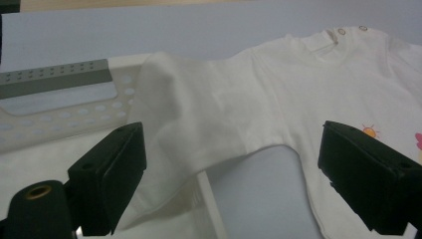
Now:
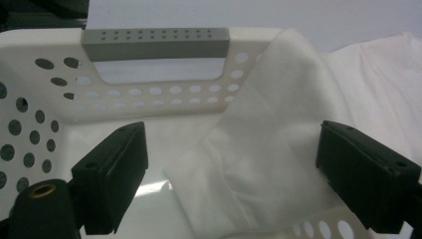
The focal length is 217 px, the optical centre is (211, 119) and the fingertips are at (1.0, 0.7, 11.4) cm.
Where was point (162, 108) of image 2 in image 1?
[77, 127]
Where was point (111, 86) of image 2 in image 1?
[20, 117]
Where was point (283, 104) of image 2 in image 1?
[158, 110]
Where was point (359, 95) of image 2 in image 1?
[252, 90]
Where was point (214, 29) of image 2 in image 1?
[96, 61]
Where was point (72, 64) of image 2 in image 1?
out of view
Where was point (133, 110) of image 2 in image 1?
[51, 133]
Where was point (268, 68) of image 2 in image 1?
[146, 84]
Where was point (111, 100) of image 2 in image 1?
[25, 128]
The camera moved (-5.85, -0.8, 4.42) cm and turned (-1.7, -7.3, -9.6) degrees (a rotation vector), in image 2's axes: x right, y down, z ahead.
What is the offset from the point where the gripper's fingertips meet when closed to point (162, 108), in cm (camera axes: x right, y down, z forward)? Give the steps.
Match in image 1: (77, 127)
Lens distortion: small
With the camera's turn undone = (77, 127) rotated by (1.7, 7.3, 9.6) degrees = (113, 101)
Parallax in x = 113 − 162 = -49 px
Pixels from centre = 113 − 211 = -98 px
Depth = (focal length × move right − pixels from centre × move ahead) ÷ parallax = (217 × (-5.85) − (-98) × 4.42) ÷ (-49) = (-1269.45 − (-433.16)) ÷ (-49) = -836.29 ÷ (-49) = 17.1 cm
Right of the camera = (x − centre x) × depth ÷ focal length = (162 − 211) × 17.1 ÷ 217 = -3.9 cm
Down from the camera = (y − centre y) × depth ÷ focal length = (108 − 119) × 17.1 ÷ 217 = -0.9 cm
From the fingertips = (right, down, depth) − fingertips = (-3.9, -0.9, 17.1) − (1.0, 0.7, 11.4) = (-4.9, -1.6, 5.7) cm
Is that point where the fingertips would close? no
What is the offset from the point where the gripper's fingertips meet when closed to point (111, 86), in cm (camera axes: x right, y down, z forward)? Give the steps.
Match in image 1: (20, 117)
Lens distortion: small
With the camera's turn undone = (20, 117) rotated by (1.7, 7.3, 9.6) degrees = (67, 84)
Parallax in x = 67 − 111 = -44 px
Pixels from centre = 67 − 211 = -144 px
Depth = (focal length × move right − pixels from centre × move ahead) ÷ parallax = (217 × (-5.85) − (-144) × 4.42) ÷ (-44) = (-1269.45 − (-636.48)) ÷ (-44) = -632.97 ÷ (-44) = 14.4 cm
Right of the camera = (x − centre x) × depth ÷ focal length = (111 − 211) × 14.4 ÷ 217 = -6.6 cm
Down from the camera = (y − centre y) × depth ÷ focal length = (86 − 119) × 14.4 ÷ 217 = -2.2 cm
From the fingertips = (right, down, depth) − fingertips = (-6.6, -2.2, 14.4) − (1.0, 0.7, 11.4) = (-7.6, -2.9, 3.0) cm
Is that point where the fingertips would close? no
